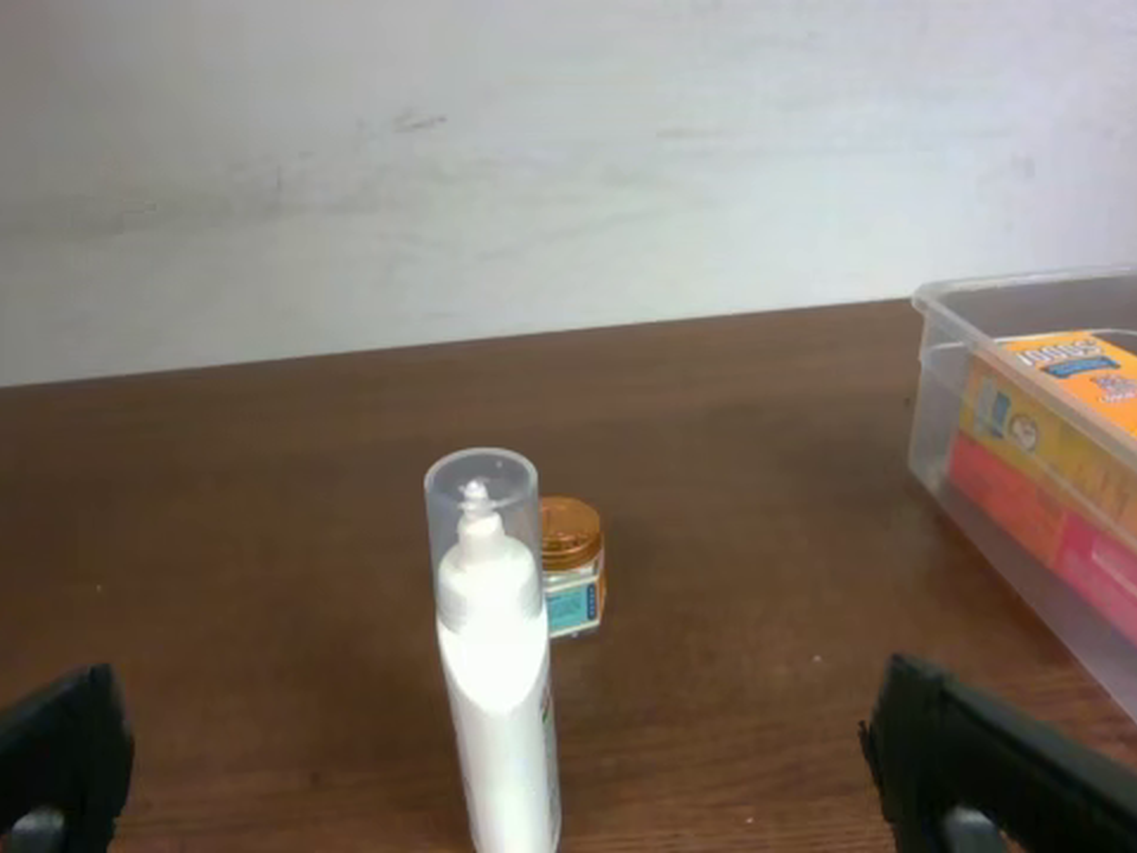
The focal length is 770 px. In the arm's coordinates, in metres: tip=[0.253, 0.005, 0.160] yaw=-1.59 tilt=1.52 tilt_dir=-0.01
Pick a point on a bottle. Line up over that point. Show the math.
Bottle: at (493, 640)
Spot straight below the gripper: below the image
Gap right in the image ≈ -0.008 m
Gap up in the image ≈ 0.076 m
Image right, in the arm's axes = (cos(yaw), sin(yaw)) = (cos(-1.59), sin(-1.59)) = (-0.019, -1.000)
Image up, in the arm's axes = (-sin(yaw), cos(yaw)) = (1.000, -0.019)
Move = gap right * image right + gap up * image up = -0.008 * (-0.019, -1.000) + 0.076 * (1.000, -0.019) = (0.076, 0.007) m
New position = tip + move = (0.253, 0.005) + (0.076, 0.007) = (0.329, 0.012) m
Distance to move = sqrt(0.076^2 + 0.007^2) = 0.076 m
Lined up before moving (within 0.02 m)? 0.076 >= 0.02, so no
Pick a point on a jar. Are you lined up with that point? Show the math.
Jar: at (572, 565)
Spot straight below the gripper: below the image
Gap right in the image ≈ 0.016 m
Gap up in the image ≈ 0.178 m
Image right, in the arm's axes = (cos(yaw), sin(yaw)) = (cos(-1.59), sin(-1.59)) = (-0.019, -1.000)
Image up, in the arm's axes = (-sin(yaw), cos(yaw)) = (1.000, -0.019)
Move = gap right * image right + gap up * image up = 0.016 * (-0.019, -1.000) + 0.178 * (1.000, -0.019) = (0.178, -0.019) m
New position = tip + move = (0.253, 0.005) + (0.178, -0.019) = (0.431, -0.014) m
Distance to move = sqrt(0.178^2 + (-0.019)^2) = 0.179 m
Lined up (within 0.02 m)? 0.179 >= 0.02, so no
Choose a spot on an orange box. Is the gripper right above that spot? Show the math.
Orange box: at (1109, 377)
Spot straight below the gripper: below the image
Gap right in the image ≈ 0.246 m
Gap up in the image ≈ 0.223 m
Image right, in the arm's axes = (cos(yaw), sin(yaw)) = (cos(-1.59), sin(-1.59)) = (-0.019, -1.000)
Image up, in the arm's axes = (-sin(yaw), cos(yaw)) = (1.000, -0.019)
Move = gap right * image right + gap up * image up = 0.246 * (-0.019, -1.000) + 0.223 * (1.000, -0.019) = (0.218, -0.250) m
New position = tip + move = (0.253, 0.005) + (0.218, -0.250) = (0.471, -0.245) m
Distance to move = sqrt(0.218^2 + (-0.250)^2) = 0.332 m
Lined up (within 0.02 m)? 0.332 >= 0.02, so no
